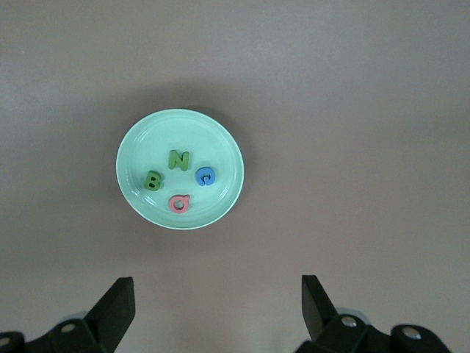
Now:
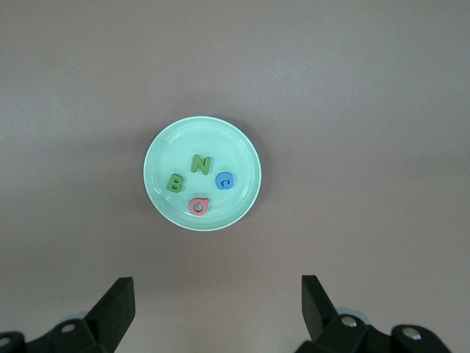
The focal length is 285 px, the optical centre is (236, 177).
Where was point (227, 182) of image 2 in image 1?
[208, 177]
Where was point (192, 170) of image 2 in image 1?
[170, 166]
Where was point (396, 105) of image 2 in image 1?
[388, 88]
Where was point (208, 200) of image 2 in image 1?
[189, 197]
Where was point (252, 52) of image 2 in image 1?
[229, 33]
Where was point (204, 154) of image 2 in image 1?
[181, 149]
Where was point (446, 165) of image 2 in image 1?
[439, 151]
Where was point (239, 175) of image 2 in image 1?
[220, 169]
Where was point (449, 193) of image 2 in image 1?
[440, 179]
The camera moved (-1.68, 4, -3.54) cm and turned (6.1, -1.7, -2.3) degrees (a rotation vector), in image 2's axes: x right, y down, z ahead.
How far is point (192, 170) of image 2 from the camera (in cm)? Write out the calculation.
Match in image 1: (170, 166)
Lens distortion: small
With the camera's turn undone = (170, 166) rotated by (-6.1, 1.7, 2.3) degrees = (179, 194)
Disparity in y = 194 - 170 = 24 px
Pixels from centre = 194 - 177 = 17 px
Depth = (focal length * move down - pixels from centre * move ahead) / disparity = (285 * 4 - 17 * (-3.54)) / 24 = (1140 - (-60.18)) / 24 = 1200.18 / 24 = 50.0 cm
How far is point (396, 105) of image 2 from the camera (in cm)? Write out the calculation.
Match in image 1: (388, 88)
Lens distortion: small
With the camera's turn undone = (388, 88) rotated by (-6.1, 1.7, 2.3) degrees = (398, 125)
Disparity in y = 125 - 105 = 20 px
Pixels from centre = 125 - 177 = -52 px
Depth = (focal length * move down - pixels from centre * move ahead) / disparity = (285 * 4 - (-52) * (-3.54)) / 20 = (1140 - 184.08) / 20 = 955.92 / 20 = 47.8 cm
